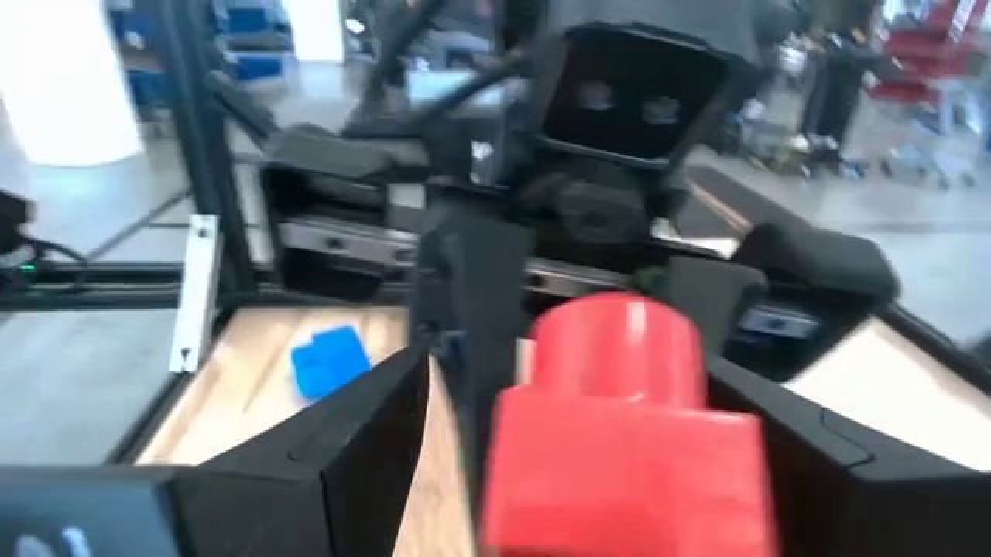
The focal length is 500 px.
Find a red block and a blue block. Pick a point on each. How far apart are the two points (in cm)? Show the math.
Red block: pixel (627, 472), depth: about 6.1 cm
Blue block: pixel (332, 362), depth: about 42.0 cm
Difference across the image: about 16.6 cm
Depth difference = 42.0 - 6.1 = 35.9 cm
Straight-line distance = sqrt(difference across the image^2 + depth difference^2) = sqrt(16.6^2 + 35.9^2) = 39.6 cm
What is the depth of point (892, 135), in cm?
424.5
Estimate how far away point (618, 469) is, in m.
0.062
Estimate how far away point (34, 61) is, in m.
2.979
